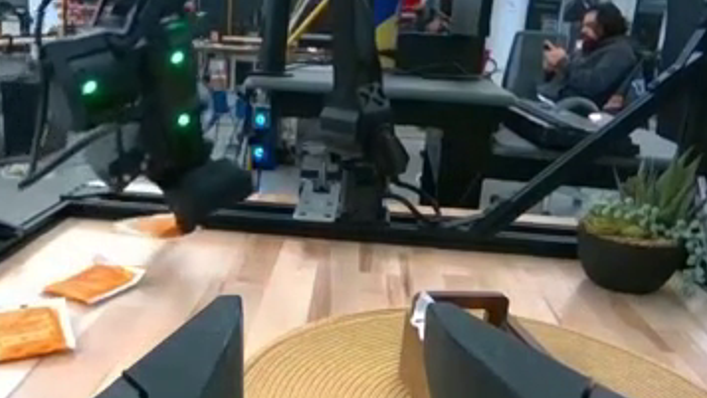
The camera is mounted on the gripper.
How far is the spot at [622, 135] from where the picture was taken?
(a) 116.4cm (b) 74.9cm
(b)
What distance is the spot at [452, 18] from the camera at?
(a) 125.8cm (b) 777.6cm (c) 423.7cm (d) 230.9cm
(a)
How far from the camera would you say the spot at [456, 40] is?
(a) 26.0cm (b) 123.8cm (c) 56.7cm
(b)
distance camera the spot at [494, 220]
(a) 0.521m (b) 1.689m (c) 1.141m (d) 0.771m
(d)
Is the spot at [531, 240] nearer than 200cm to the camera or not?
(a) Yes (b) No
(a)
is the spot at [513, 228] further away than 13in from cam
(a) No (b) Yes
(b)
